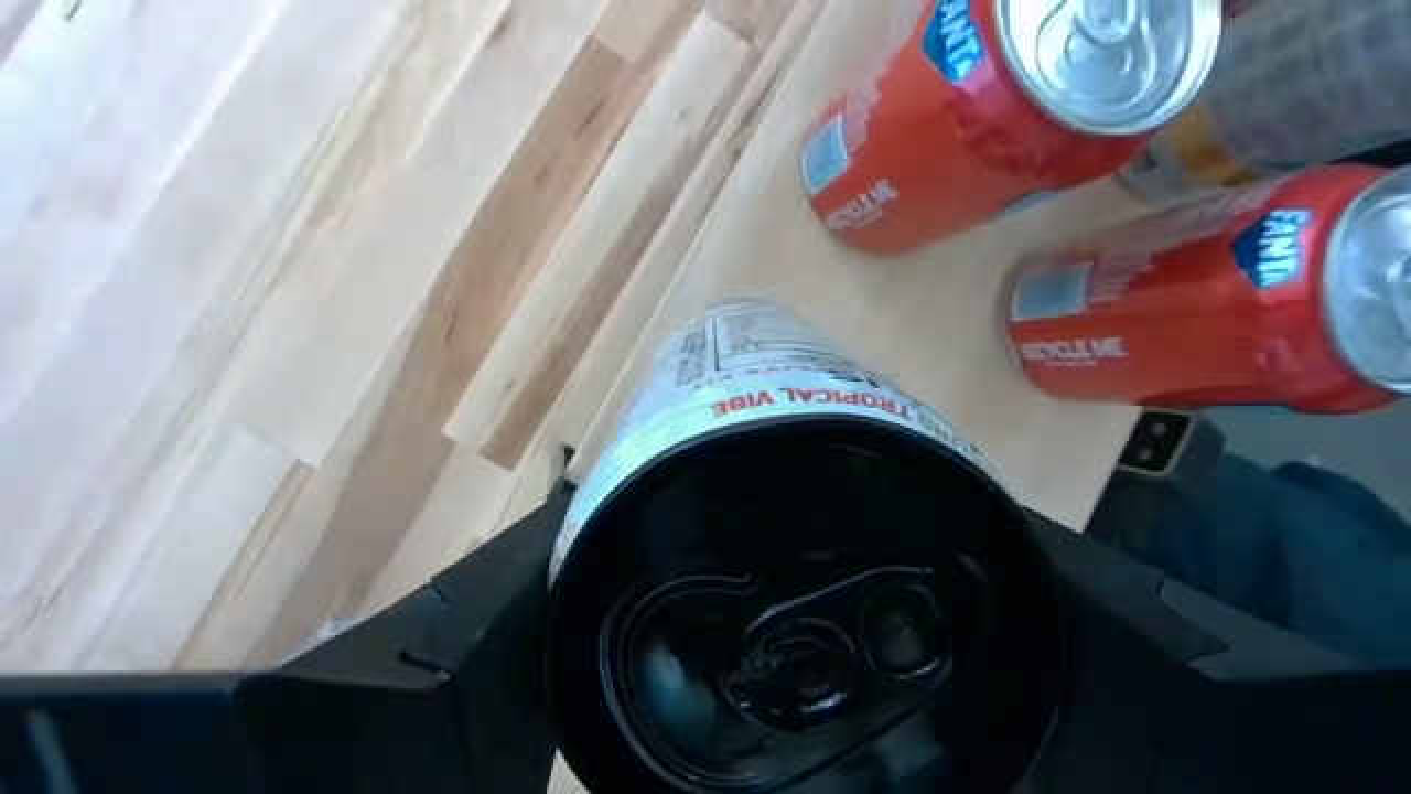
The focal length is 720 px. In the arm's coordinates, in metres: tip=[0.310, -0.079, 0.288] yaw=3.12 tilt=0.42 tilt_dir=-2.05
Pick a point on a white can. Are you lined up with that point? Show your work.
White can: pixel (805, 596)
Spot straight below the gripper: (776, 527)
Error right in the picture ≈ -0.005 m (measured in the arm's xy plane; from this camera angle, the point appears right of the landing spot)
Error up in the picture ≈ -0.003 m
Picture right, in the arm's axes = (cos(yaw), sin(yaw)) = (cos(3.12), sin(3.12)) = (-1.000, 0.022)
Picture up, in the arm's axes = (-sin(yaw), cos(yaw)) = (-0.022, -1.000)
Move = error right × picture right + error up × picture up = -0.005 × (-1.000, 0.022) + (-0.003) × (-0.022, -1.000) = (0.005, 0.003) m
Target = tip + move = (0.310, -0.079) + (0.005, 0.003) = (0.315, -0.076) m
Distance to move = √(0.005² + 0.003²) = 0.006 m
Lined up (within 0.02 m)? 0.006 < 0.02, so yes
